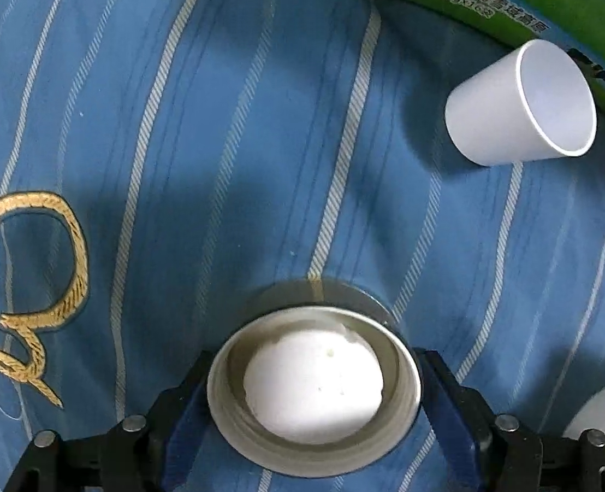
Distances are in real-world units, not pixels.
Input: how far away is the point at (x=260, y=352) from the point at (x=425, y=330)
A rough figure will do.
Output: approximately 6 cm
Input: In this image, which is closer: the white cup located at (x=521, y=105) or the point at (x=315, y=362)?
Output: the white cup located at (x=521, y=105)
